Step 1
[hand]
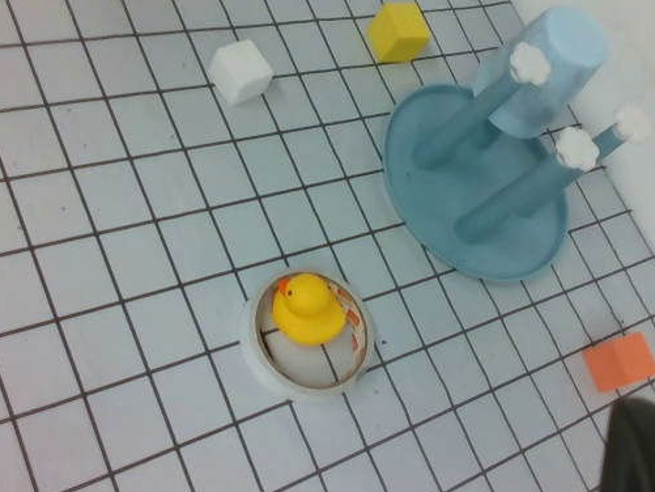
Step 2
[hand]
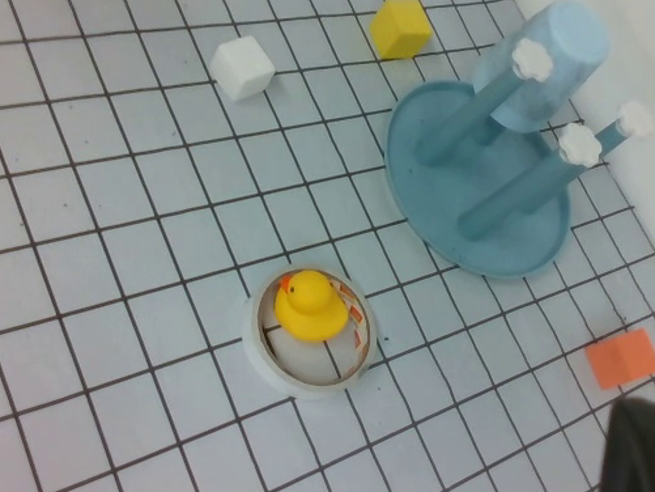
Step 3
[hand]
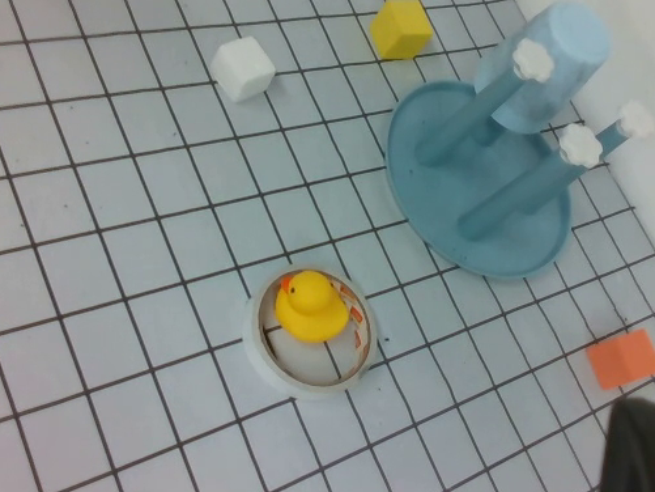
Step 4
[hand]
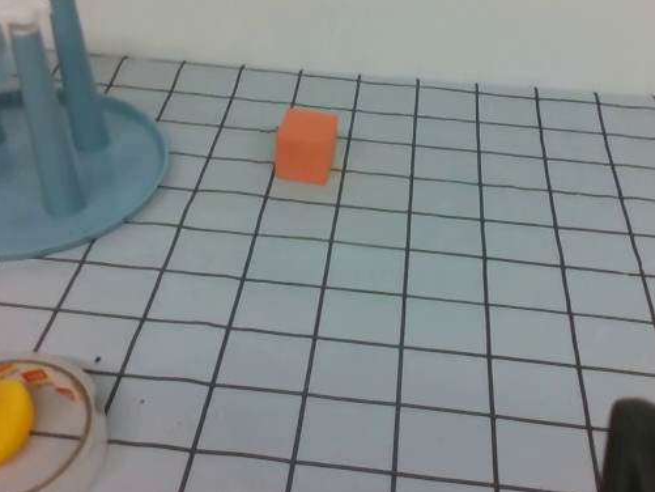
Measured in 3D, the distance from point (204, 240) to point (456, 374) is 18.0 cm.
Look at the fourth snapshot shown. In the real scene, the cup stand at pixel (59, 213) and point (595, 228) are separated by 35.2 cm, point to point.
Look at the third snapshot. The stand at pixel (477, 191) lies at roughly 66.6 cm from the camera.
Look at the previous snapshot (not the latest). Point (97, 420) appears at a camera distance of 46.6 cm.
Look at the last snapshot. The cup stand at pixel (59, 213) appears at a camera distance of 50.2 cm.
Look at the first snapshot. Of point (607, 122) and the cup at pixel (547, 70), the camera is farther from point (607, 122).
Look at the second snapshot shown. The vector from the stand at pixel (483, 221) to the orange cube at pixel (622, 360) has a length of 15.8 cm.
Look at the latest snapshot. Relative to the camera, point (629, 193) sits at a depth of 56.8 cm.
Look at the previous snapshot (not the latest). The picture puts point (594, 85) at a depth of 76.1 cm.
